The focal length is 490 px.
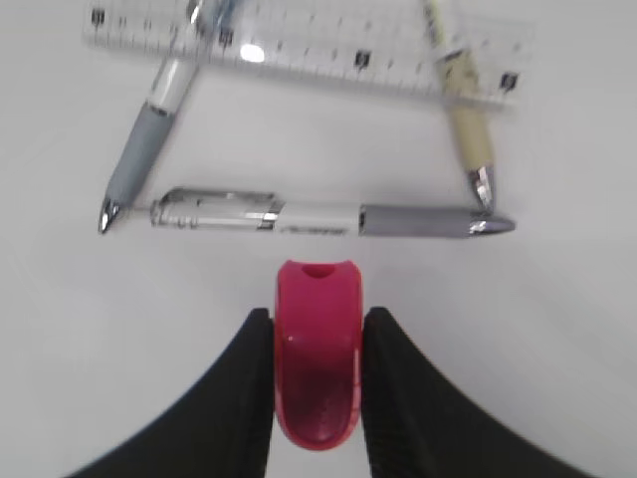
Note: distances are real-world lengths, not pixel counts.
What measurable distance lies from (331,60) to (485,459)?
0.470 feet

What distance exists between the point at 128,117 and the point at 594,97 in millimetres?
174

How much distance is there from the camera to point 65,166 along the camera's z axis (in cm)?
20.7

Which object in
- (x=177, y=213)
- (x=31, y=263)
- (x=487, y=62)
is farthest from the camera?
(x=31, y=263)

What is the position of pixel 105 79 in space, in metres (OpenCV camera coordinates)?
(-0.086, -0.056, 0.196)

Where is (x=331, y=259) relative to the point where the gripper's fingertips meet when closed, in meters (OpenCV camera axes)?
(0.006, -0.010, 0.074)

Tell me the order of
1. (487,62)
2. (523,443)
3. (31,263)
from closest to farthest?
(523,443) → (487,62) → (31,263)

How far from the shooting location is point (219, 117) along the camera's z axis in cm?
19.2

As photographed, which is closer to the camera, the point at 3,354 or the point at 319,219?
the point at 319,219

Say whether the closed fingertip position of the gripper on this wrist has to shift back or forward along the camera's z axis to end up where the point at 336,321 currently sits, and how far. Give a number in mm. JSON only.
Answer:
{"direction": "back", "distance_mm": 20}

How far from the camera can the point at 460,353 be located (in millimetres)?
194

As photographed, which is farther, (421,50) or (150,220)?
(150,220)

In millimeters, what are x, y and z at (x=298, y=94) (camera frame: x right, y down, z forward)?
(-9, -48, 186)

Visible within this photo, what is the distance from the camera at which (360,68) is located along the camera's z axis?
172 mm

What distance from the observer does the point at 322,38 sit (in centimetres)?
17.6

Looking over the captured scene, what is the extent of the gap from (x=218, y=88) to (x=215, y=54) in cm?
1.3

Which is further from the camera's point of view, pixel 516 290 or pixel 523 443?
pixel 516 290

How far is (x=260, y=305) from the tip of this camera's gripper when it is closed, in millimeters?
87

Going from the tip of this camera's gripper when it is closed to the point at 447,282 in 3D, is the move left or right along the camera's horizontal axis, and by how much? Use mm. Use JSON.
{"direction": "right", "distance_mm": 51}

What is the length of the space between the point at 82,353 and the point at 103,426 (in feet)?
0.12

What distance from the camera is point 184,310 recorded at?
210mm

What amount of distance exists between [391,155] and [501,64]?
4.8 centimetres

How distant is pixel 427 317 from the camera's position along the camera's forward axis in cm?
19.4

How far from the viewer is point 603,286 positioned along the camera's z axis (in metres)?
0.18

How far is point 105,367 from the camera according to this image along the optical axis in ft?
0.73

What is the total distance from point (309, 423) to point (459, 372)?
0.358ft

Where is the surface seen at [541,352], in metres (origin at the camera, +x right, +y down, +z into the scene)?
(0.085, 0.051, 0.189)
